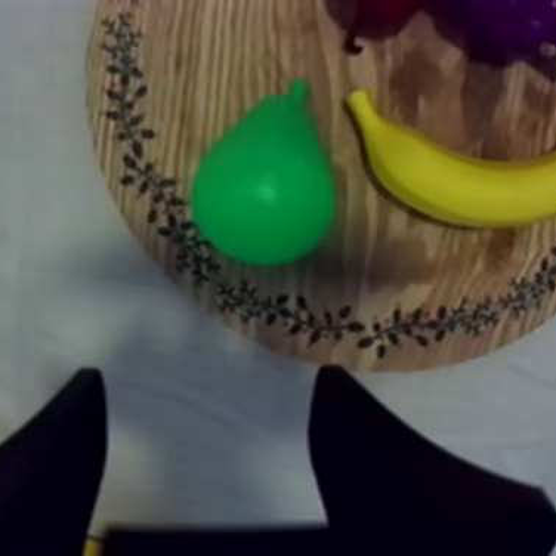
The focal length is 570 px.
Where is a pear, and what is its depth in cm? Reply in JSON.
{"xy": [263, 184], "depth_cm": 24.8}
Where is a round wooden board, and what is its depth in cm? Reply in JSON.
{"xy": [419, 292], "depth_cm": 30.2}
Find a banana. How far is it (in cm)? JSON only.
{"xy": [470, 191], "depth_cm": 25.6}
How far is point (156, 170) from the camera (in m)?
0.306
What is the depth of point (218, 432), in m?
0.348
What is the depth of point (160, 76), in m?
0.297
